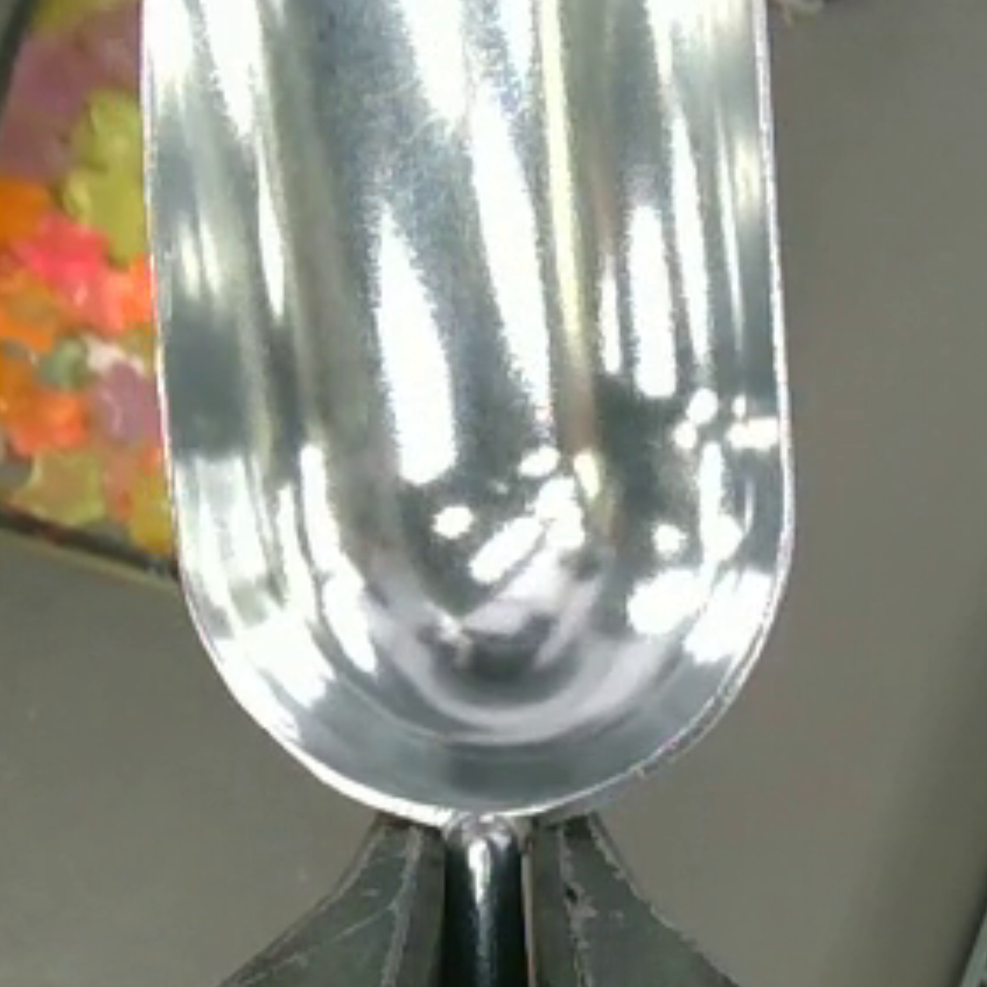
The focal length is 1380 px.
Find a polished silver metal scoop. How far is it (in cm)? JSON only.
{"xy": [460, 36], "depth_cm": 11.4}
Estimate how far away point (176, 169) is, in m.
0.124
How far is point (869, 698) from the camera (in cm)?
44.7
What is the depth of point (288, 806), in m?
0.358
